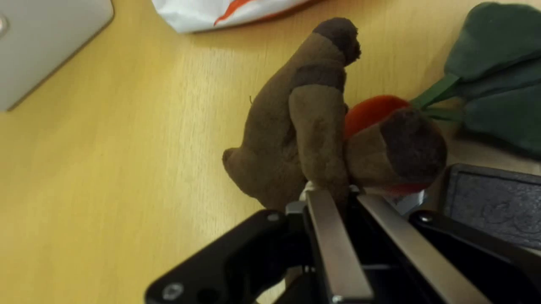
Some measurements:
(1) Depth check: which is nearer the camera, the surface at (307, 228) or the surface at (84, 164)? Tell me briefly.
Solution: Should be the surface at (307, 228).
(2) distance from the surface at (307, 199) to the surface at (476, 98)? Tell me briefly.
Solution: About 0.194 meters.
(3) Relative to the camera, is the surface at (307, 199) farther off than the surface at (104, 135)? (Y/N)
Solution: N
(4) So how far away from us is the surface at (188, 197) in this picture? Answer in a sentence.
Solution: I'd estimate 0.364 meters.
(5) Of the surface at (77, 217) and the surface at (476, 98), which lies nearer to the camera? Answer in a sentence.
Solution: The surface at (476, 98) sits closer.
